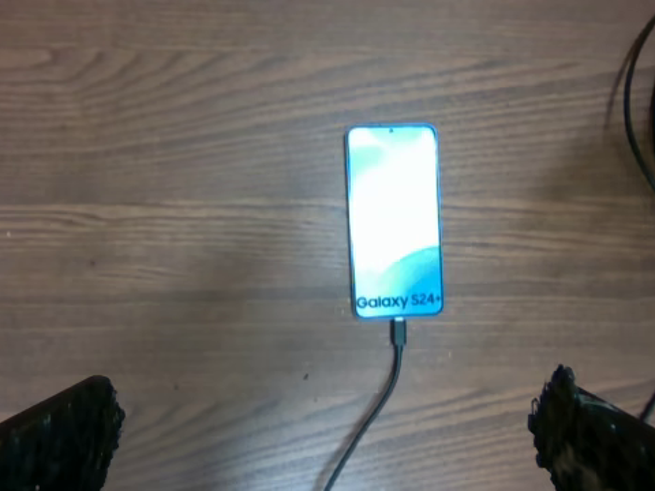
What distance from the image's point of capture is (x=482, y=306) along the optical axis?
37.6cm

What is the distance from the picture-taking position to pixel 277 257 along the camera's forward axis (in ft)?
1.19

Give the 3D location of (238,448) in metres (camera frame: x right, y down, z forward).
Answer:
(-0.073, 0.165, 0.360)

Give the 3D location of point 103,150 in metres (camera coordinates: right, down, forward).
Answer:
(-0.177, -0.075, 0.352)

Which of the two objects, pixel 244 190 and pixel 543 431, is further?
pixel 244 190

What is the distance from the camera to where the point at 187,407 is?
1.171 ft

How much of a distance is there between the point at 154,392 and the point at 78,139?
0.21m

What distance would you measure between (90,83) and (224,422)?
29.0cm

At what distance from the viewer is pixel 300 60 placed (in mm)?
364

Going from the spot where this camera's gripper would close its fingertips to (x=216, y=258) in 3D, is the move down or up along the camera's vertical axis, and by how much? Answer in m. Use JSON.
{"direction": "up", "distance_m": 0.023}

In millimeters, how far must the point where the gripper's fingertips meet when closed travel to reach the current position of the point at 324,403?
287

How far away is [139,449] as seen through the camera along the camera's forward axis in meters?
0.35

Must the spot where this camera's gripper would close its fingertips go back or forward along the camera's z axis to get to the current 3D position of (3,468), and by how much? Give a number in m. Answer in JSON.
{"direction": "back", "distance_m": 0.031}

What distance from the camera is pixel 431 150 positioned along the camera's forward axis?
36.3cm

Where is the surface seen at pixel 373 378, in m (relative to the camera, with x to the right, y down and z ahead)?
(0.038, 0.111, 0.368)

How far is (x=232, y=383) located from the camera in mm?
360

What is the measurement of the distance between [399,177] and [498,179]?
0.293ft

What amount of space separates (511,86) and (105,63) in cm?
33.5

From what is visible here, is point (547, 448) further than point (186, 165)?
No

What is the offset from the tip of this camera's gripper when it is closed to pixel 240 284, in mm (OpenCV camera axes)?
(-71, -2, 265)

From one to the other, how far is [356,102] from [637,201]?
0.870 ft

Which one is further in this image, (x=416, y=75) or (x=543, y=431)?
(x=416, y=75)

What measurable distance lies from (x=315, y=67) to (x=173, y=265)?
0.649ft

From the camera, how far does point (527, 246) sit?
37.9 cm

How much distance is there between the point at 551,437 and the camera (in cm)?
9.4
